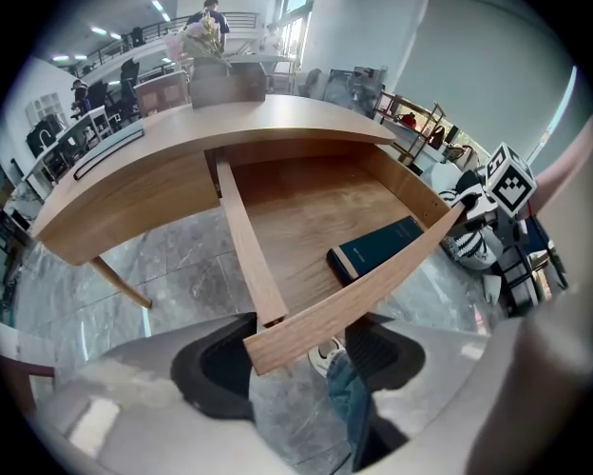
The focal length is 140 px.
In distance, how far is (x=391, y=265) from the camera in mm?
90

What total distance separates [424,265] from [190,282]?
1.082 m

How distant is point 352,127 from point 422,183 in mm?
175

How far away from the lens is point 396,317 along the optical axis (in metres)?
0.452

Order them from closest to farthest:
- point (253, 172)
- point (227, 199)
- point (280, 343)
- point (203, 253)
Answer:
1. point (280, 343)
2. point (227, 199)
3. point (253, 172)
4. point (203, 253)

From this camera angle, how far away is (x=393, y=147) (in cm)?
124.2

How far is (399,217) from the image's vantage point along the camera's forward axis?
0.236 meters

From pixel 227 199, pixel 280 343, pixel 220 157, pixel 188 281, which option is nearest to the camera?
pixel 280 343

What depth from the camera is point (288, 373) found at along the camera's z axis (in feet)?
1.068

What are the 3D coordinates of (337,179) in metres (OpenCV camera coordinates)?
(0.082, -0.116, 0.269)

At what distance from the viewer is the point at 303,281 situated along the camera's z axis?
14.8 cm

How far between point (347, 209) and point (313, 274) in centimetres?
12.8

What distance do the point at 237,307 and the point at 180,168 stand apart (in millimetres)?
417

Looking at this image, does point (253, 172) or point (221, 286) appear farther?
point (221, 286)

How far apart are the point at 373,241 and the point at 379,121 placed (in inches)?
85.99

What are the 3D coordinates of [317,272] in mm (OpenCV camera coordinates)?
(24, 39, 155)

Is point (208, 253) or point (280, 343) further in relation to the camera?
point (208, 253)

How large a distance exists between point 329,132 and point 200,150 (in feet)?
0.566

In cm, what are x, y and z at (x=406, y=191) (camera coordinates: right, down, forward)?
(23.2, -9.8, 25.4)

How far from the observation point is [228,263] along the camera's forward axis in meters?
0.498

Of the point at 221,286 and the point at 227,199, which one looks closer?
the point at 227,199

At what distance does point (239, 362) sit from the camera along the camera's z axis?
0.251 ft

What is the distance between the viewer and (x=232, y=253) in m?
0.523
